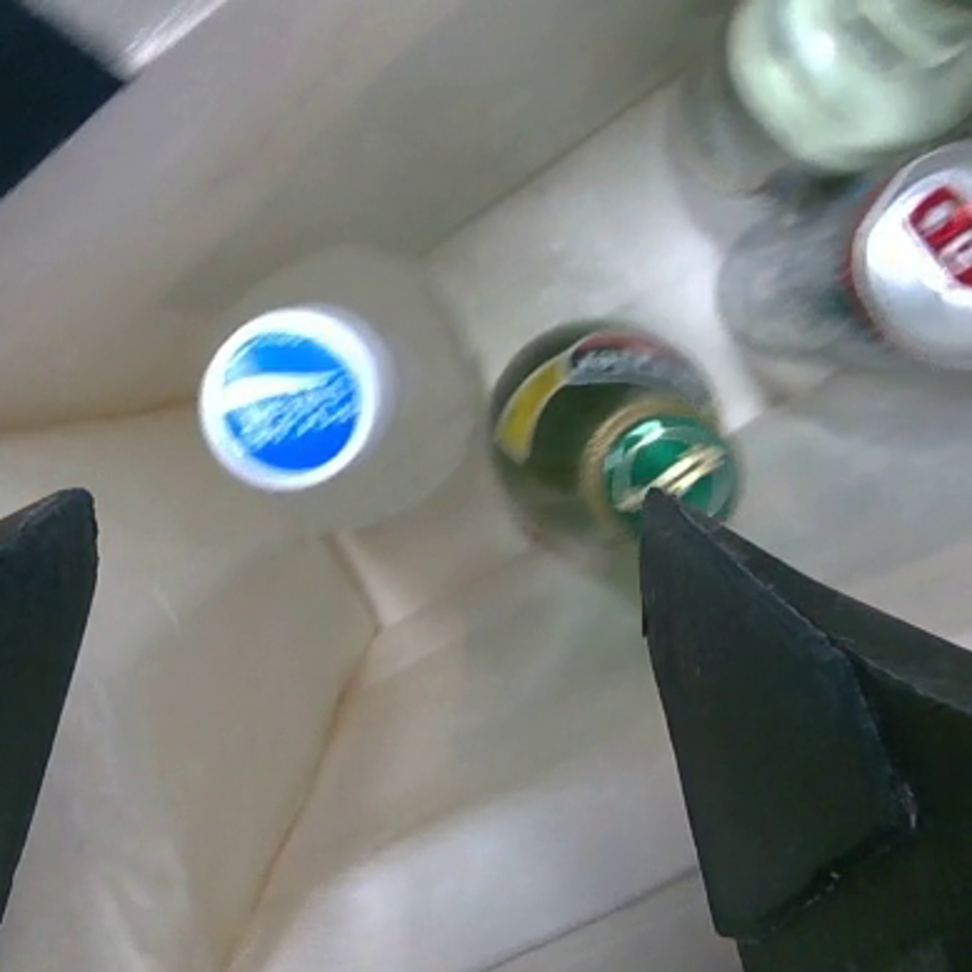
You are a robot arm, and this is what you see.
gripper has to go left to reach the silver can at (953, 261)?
no
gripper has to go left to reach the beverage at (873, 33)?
no
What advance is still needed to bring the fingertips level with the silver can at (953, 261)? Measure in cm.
Roughly 8.6 cm.
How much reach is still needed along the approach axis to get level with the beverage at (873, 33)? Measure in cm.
The beverage at (873, 33): 11.8 cm.
